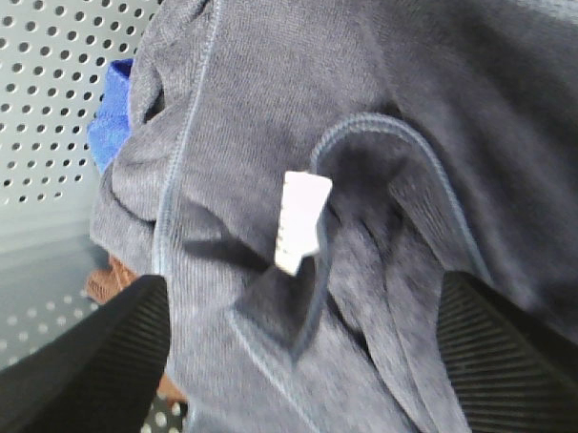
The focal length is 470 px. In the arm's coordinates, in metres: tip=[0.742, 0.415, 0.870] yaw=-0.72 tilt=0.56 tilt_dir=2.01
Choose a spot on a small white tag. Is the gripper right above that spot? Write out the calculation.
Small white tag: at (300, 217)
Spot straight below the gripper: (385, 246)
Offset right in the image ≈ -0.007 m
Offset up in the image ≈ 0.020 m
Image right, in the arm's axes = (cos(yaw), sin(yaw)) = (cos(-0.72), sin(-0.72)) = (0.752, -0.659)
Image up, in the arm's axes = (-sin(yaw), cos(yaw)) = (0.659, 0.752)
Move = offset right × image right + offset up × image up = -0.007 × (0.752, -0.659) + 0.020 × (0.659, 0.752) = (0.008, 0.020) m
Goal = tip + move = (0.742, 0.415) + (0.008, 0.020) = (0.750, 0.435) m
Length of the move = √(0.008² + 0.020²) = 0.022 m
Lined up (within 0.02 m)? 0.022 ≥ 0.02, so no
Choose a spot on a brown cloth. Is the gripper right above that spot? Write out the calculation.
Brown cloth: at (110, 281)
Spot straight below the gripper: (385, 246)
Offset right in the image ≈ -0.138 m
Offset up in the image ≈ -0.036 m
Image right, in the arm's axes = (cos(yaw), sin(yaw)) = (cos(-0.72), sin(-0.72)) = (0.752, -0.659)
Image up, in the arm's axes = (-sin(yaw), cos(yaw)) = (0.659, 0.752)
Move = offset right × image right + offset up × image up = -0.138 × (0.752, -0.659) + (-0.036) × (0.659, 0.752) = (-0.128, 0.064) m
Goal = tip + move = (0.742, 0.415) + (-0.128, 0.064) = (0.614, 0.479) m
Length of the move = √((-0.128)² + 0.064²) = 0.143 m
Lined up (within 0.02 m)? 0.143 ≥ 0.02, so no
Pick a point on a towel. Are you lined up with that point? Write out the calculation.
Towel: at (284, 100)
Spot straight below the gripper: (385, 246)
Offset right in the image ≈ -0.050 m
Offset up in the image ≈ 0.055 m
Image right, in the arm's axes = (cos(yaw), sin(yaw)) = (cos(-0.72), sin(-0.72)) = (0.752, -0.659)
Image up, in the arm's axes = (-sin(yaw), cos(yaw)) = (0.659, 0.752)
Move = offset right × image right + offset up × image up = -0.050 × (0.752, -0.659) + 0.055 × (0.659, 0.752) = (-0.001, 0.074) m
Goal = tip + move = (0.742, 0.415) + (-0.001, 0.074) = (0.741, 0.489) m
Length of the move = √((-0.001)² + 0.074²) = 0.074 m
Lined up (within 0.02 m)? 0.074 ≥ 0.02, so no
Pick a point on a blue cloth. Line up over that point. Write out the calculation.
Blue cloth: at (113, 114)
Spot straight below the gripper: (385, 246)
Offset right in the image ≈ -0.158 m
Offset up in the image ≈ 0.046 m
Image right, in the arm's axes = (cos(yaw), sin(yaw)) = (cos(-0.72), sin(-0.72)) = (0.752, -0.659)
Image up, in the arm's axes = (-sin(yaw), cos(yaw)) = (0.659, 0.752)
Move = offset right × image right + offset up × image up = -0.158 × (0.752, -0.659) + 0.046 × (0.659, 0.752) = (-0.089, 0.139) m
Goal = tip + move = (0.742, 0.415) + (-0.089, 0.139) = (0.653, 0.554) m
Length of the move = √((-0.089)² + 0.139²) = 0.165 m
Already lined up (within 0.02 m)? 0.165 ≥ 0.02, so no
